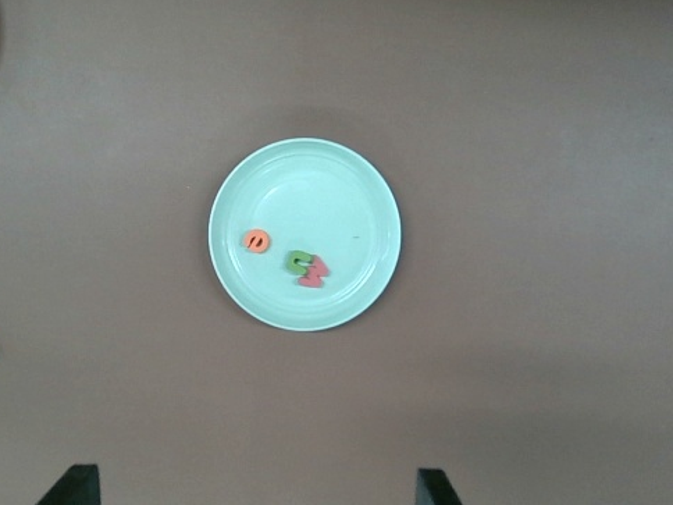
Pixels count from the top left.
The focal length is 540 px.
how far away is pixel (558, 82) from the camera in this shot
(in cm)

The depth of pixel (558, 82) is 58.0 centimetres.

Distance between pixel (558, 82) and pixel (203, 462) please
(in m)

The actual distance between pixel (558, 82) and pixel (203, 462) is close to 0.565 metres.

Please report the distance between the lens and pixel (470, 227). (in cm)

From where the picture was taken, pixel (470, 227) is about 58.9 centimetres away.

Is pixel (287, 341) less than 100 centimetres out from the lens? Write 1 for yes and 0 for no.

1

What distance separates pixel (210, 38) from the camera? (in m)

The distance from the camera to pixel (210, 38) is 0.561 metres.

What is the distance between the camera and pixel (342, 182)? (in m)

The distance from the camera to pixel (342, 182) is 0.572 metres.

